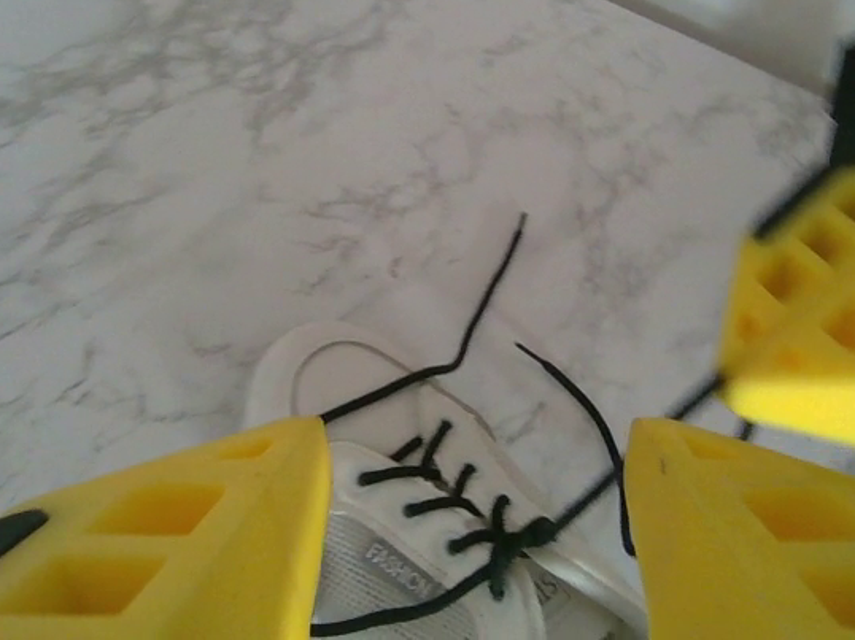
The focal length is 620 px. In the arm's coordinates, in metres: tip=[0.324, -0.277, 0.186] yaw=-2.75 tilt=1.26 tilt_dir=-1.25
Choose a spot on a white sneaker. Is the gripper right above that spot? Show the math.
White sneaker: at (453, 480)
Going straight down, the gripper lands at: (392, 620)
Offset right in the image ≈ 0.016 m
Offset up in the image ≈ 0.041 m
Image right, in the arm's axes = (cos(yaw), sin(yaw)) = (cos(-2.75), sin(-2.75)) = (-0.924, -0.382)
Image up, in the arm's axes = (-sin(yaw), cos(yaw)) = (0.382, -0.924)
Move = offset right * image right + offset up * image up = 0.016 * (-0.924, -0.382) + 0.041 * (0.382, -0.924) = (0.001, -0.044) m
Target = tip + move = (0.324, -0.277) + (0.001, -0.044) = (0.325, -0.321) m
Length of the move = sqrt(0.001^2 + (-0.044)^2) = 0.044 m
Lined up (within 0.02 m)? 0.044 >= 0.02, so no
